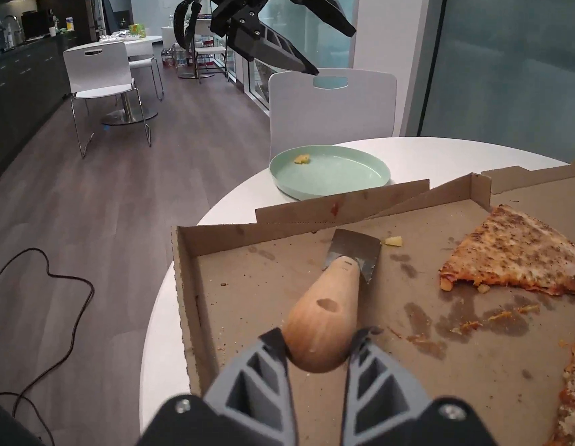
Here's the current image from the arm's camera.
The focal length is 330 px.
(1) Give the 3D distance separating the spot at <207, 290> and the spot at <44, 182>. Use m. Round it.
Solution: Approximately 2.61 m
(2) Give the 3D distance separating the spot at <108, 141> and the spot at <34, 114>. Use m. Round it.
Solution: Approximately 1.10 m
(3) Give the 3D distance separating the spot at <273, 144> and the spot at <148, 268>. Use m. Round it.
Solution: Approximately 0.85 m
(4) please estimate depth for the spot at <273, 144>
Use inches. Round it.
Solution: Approximately 42 in
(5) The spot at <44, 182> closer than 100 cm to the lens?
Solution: No
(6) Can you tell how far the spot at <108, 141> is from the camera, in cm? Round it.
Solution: Approximately 289 cm
